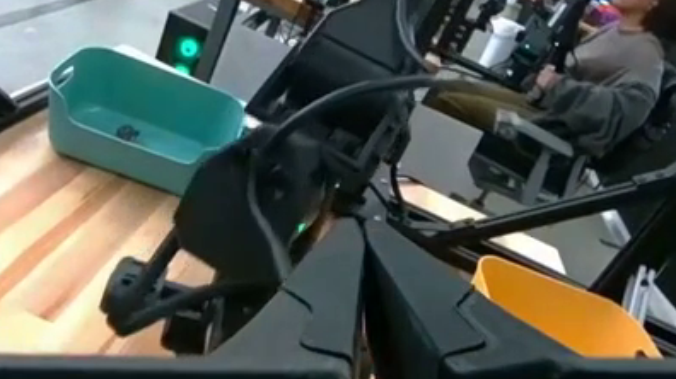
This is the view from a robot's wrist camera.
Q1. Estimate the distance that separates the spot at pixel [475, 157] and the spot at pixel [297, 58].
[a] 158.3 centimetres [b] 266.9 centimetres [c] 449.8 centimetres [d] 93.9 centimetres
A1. a

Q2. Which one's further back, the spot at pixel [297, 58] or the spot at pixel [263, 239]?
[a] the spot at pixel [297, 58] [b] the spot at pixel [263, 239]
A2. a

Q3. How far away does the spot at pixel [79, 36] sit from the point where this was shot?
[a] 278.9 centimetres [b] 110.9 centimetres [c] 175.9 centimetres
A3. a

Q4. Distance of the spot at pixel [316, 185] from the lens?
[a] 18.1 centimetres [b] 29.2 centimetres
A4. b

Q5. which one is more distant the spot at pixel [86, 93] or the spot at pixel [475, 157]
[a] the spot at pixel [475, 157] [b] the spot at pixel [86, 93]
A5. a

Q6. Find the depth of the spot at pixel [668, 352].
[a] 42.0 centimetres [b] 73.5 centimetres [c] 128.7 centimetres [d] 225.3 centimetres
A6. b

